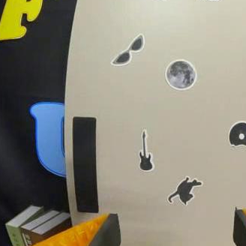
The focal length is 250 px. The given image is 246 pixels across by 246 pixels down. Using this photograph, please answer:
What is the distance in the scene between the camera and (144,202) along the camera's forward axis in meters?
0.33

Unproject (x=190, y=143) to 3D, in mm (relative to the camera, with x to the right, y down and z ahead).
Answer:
(91, 33, 327)

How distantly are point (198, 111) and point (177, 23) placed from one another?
0.15 metres

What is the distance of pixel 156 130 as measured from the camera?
330mm

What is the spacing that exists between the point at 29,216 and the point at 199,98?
536 mm

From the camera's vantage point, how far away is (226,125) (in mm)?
322

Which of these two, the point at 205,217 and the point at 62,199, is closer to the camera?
the point at 205,217

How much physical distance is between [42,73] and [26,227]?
644 millimetres

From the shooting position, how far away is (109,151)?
1.095 ft

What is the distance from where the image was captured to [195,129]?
1.069 feet

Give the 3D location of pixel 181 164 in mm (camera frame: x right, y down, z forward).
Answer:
(79, 67, 328)

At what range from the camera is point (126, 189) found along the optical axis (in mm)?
333

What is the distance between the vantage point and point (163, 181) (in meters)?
0.33

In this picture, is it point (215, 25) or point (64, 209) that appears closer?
point (215, 25)

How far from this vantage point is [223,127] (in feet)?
1.06

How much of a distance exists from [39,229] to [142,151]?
37.6cm
